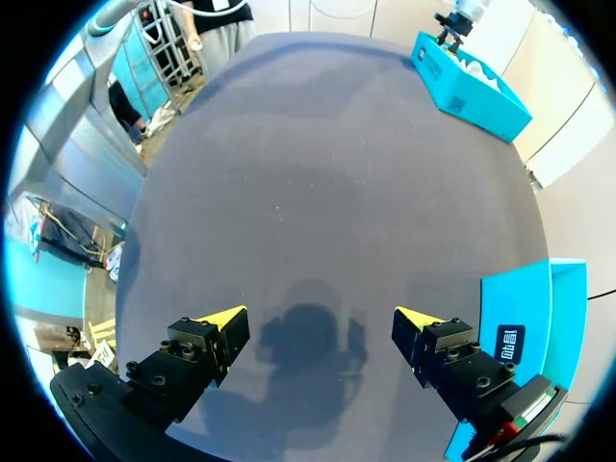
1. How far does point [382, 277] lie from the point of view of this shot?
253mm.
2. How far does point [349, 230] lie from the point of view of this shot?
271mm.
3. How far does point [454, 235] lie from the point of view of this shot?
274mm.
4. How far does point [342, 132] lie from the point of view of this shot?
325mm.
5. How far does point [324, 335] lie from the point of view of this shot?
229mm.
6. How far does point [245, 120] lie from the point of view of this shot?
333mm.
